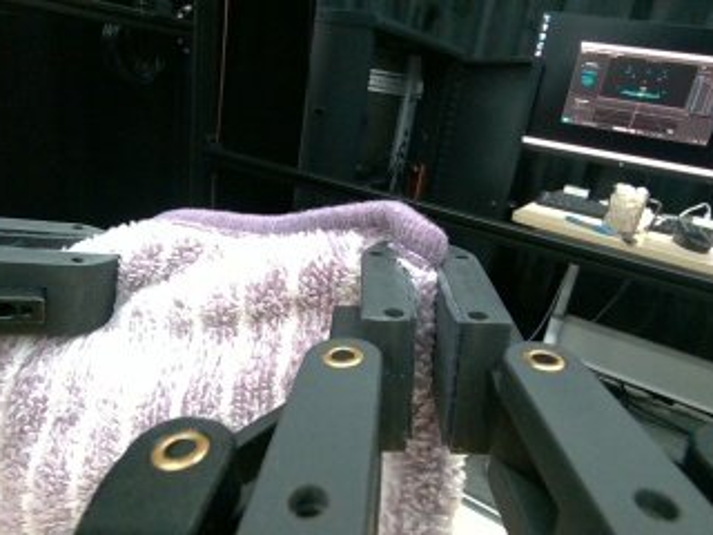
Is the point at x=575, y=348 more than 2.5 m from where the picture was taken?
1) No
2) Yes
1
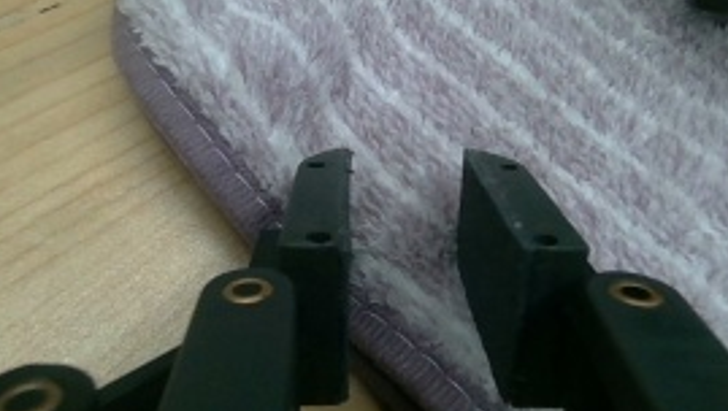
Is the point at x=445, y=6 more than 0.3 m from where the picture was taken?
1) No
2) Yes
1
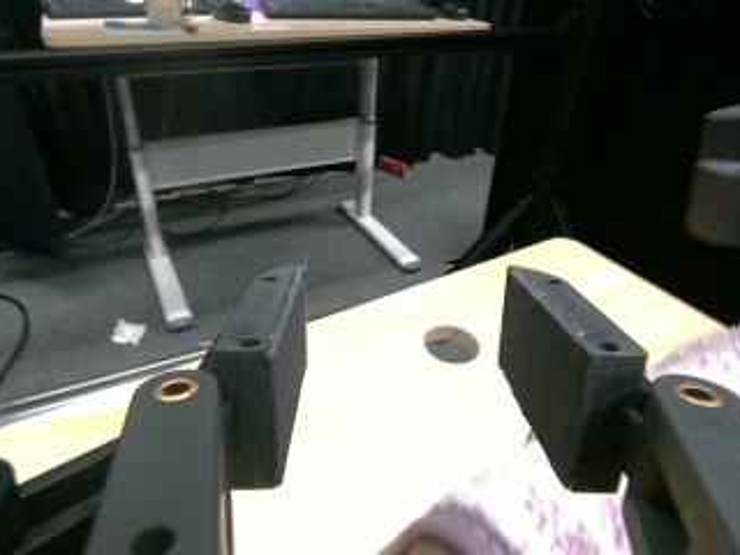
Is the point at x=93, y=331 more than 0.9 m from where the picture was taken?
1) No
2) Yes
2
